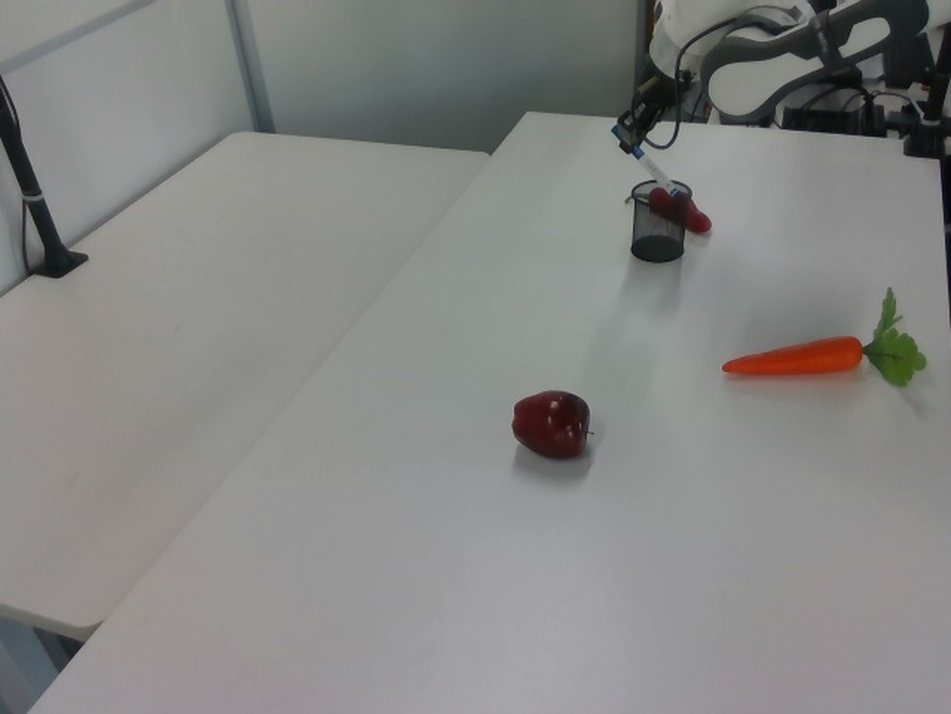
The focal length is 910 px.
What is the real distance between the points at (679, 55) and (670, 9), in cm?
5.8
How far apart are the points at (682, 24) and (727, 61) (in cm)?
11.9
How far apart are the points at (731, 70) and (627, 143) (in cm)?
31.0
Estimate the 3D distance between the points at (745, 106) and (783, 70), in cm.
6.0
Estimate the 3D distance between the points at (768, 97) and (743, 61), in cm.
5.1
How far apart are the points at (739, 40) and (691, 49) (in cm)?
10.9
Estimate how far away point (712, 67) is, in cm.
106.0
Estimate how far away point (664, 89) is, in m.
1.22
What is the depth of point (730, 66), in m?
1.04
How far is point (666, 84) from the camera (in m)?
1.21
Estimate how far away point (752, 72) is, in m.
1.03
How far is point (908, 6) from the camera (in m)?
0.92
